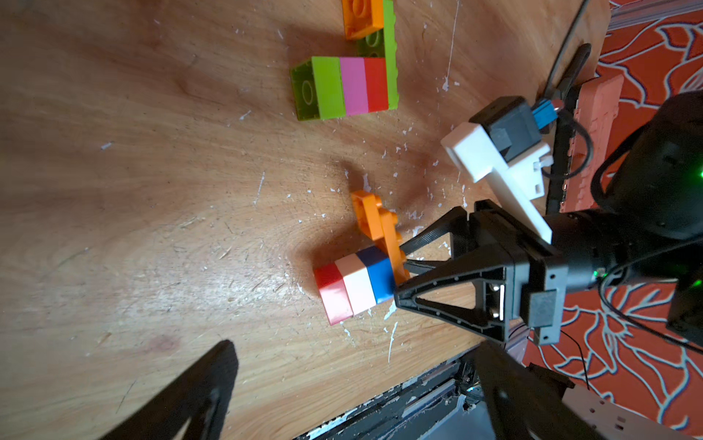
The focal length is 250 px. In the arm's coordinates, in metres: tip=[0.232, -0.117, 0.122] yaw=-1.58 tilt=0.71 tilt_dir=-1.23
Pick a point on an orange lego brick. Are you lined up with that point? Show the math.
Orange lego brick: pixel (372, 22)
Where the gripper would land if lowered vertically: (261, 258)
Offset right in the image: about 0.075 m
Offset up in the image: about 0.146 m
Image right, in the arm's axes = (cos(yaw), sin(yaw)) = (cos(-1.58), sin(-1.58)) = (-0.009, -1.000)
Image up, in the arm's axes = (-sin(yaw), cos(yaw)) = (1.000, -0.009)
Move = offset right * image right + offset up * image up = 0.075 * (-0.009, -1.000) + 0.146 * (1.000, -0.009) = (0.145, -0.076) m
Goal = tip + move = (0.232, -0.117) + (0.145, -0.076) = (0.377, -0.193) m
Distance to move = sqrt(0.145^2 + (-0.076)^2) = 0.164 m
Lined up (within 0.02 m)? 0.164 >= 0.02, so no
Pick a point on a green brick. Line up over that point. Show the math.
Green brick: pixel (391, 104)
Where the gripper would land if lowered vertically: (261, 258)
Offset right in the image: about 0.092 m
Offset up in the image: about 0.100 m
Image right, in the arm's axes = (cos(yaw), sin(yaw)) = (cos(-1.58), sin(-1.58)) = (-0.009, -1.000)
Image up, in the arm's axes = (-sin(yaw), cos(yaw)) = (1.000, -0.009)
Move = offset right * image right + offset up * image up = 0.092 * (-0.009, -1.000) + 0.100 * (1.000, -0.009) = (0.099, -0.093) m
Goal = tip + move = (0.232, -0.117) + (0.099, -0.093) = (0.331, -0.210) m
Distance to move = sqrt(0.099^2 + (-0.093)^2) = 0.136 m
Lined up already (within 0.02 m)? 0.136 >= 0.02, so no
